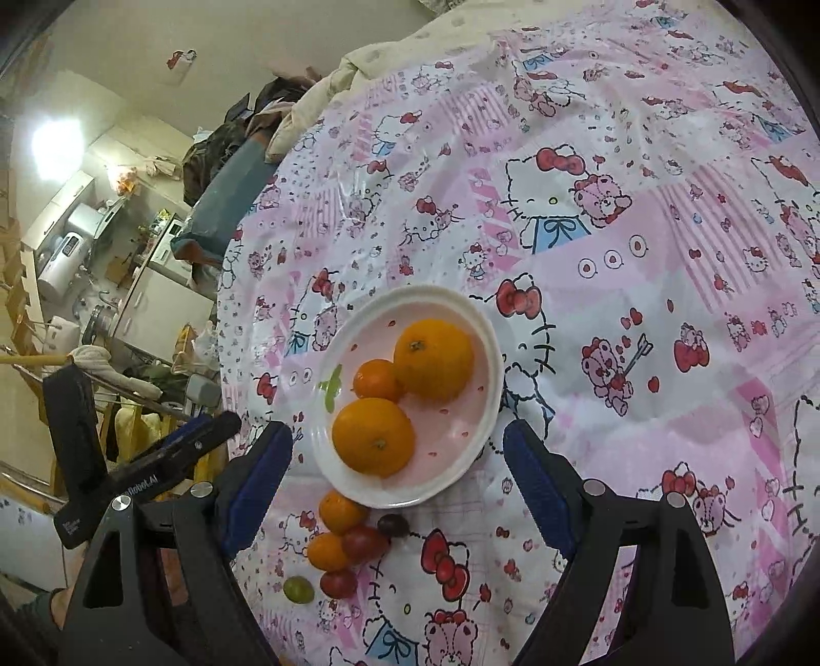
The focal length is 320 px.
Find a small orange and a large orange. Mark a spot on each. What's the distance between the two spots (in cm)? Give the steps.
Small orange: pixel (374, 435), depth ≈ 22.1 cm
Large orange: pixel (434, 359), depth ≈ 22.3 cm
Offset across the image ≈ 7.0 cm
Depth offset = 22.3 - 22.1 = 0.2 cm
Straight-line distance = √(offset across the image² + depth offset²) = √(7.0² + 0.2²) = 7.0 cm
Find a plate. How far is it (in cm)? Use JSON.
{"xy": [451, 435], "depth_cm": 23.7}
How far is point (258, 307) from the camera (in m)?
0.49
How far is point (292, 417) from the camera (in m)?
0.34
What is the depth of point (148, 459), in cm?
13.1
